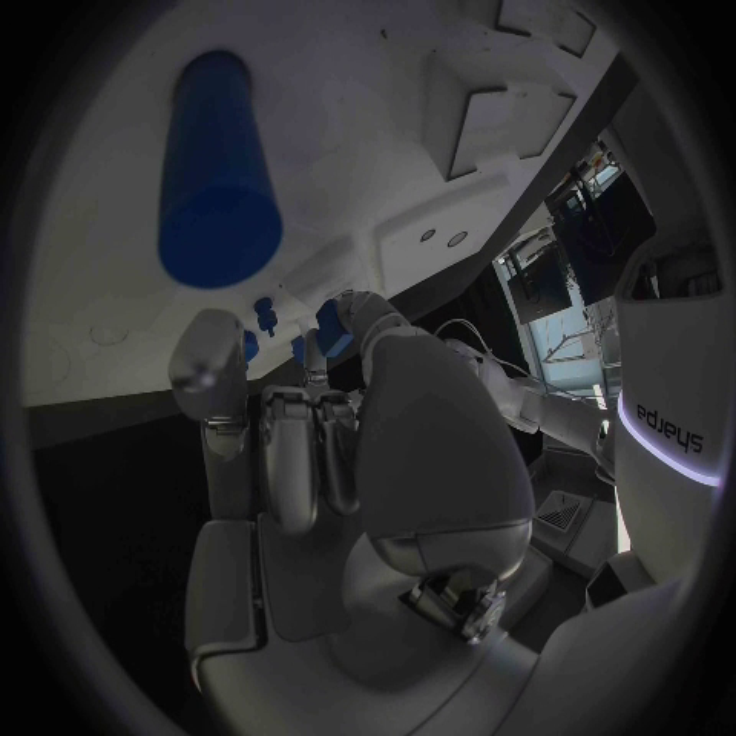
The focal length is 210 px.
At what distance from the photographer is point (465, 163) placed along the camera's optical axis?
0.065 metres

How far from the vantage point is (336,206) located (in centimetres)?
9.2

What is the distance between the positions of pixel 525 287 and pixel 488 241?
1331 mm

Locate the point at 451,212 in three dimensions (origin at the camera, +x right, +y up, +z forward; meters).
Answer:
(0.064, 0.089, 0.124)

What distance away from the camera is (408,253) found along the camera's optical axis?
0.163m

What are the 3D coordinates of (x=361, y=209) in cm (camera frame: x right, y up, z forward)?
(-0.1, 7.0, 10.1)

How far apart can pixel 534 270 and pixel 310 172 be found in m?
1.619

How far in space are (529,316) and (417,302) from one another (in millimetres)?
1372

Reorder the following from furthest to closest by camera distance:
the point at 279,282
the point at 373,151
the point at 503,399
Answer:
the point at 503,399 > the point at 279,282 > the point at 373,151

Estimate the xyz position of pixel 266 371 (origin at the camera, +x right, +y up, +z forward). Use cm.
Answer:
(-15.0, -0.6, 30.0)

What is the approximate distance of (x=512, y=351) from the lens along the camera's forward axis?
41.44 inches

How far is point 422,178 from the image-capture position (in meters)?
0.096

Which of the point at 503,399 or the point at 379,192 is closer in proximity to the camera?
the point at 379,192

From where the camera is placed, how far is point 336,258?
121 mm

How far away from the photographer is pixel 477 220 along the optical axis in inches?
5.97

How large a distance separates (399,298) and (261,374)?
0.238 m

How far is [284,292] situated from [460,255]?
8.34 inches

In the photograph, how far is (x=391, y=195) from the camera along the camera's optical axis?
0.330ft

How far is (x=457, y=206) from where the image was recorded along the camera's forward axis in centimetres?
11.9

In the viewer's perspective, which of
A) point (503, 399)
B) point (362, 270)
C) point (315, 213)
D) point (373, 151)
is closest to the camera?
point (373, 151)

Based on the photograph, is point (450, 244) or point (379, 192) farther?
point (450, 244)

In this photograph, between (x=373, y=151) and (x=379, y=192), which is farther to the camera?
(x=379, y=192)

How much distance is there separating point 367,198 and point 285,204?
0.044 meters
